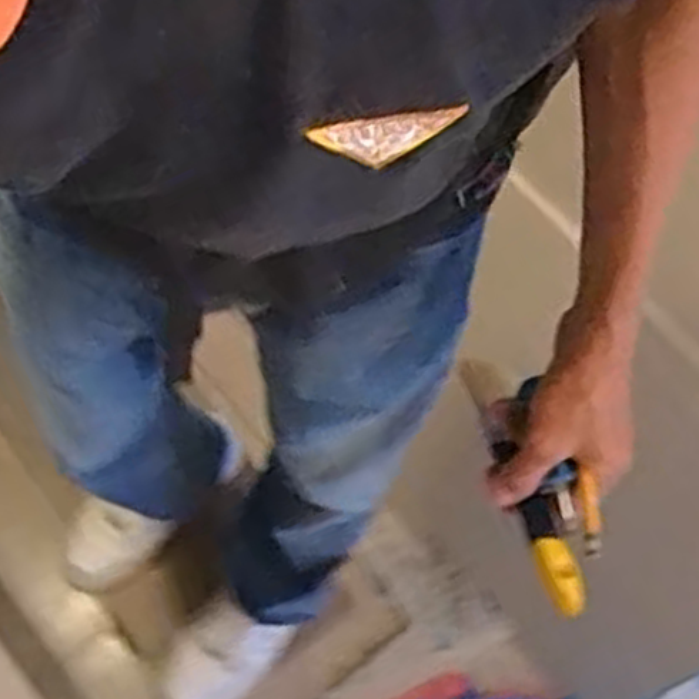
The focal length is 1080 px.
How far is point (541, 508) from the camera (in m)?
0.66
